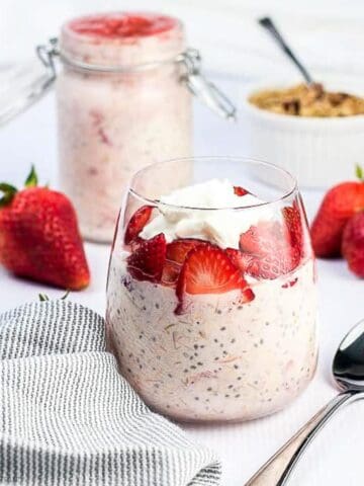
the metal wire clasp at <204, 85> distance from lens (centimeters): 84.7
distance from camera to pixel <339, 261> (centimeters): 82.0
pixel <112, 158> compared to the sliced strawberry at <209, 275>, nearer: sliced strawberry at <209, 275>
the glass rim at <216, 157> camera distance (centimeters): 68.7
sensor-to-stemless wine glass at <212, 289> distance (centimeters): 62.8
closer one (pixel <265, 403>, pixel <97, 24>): pixel <265, 403>
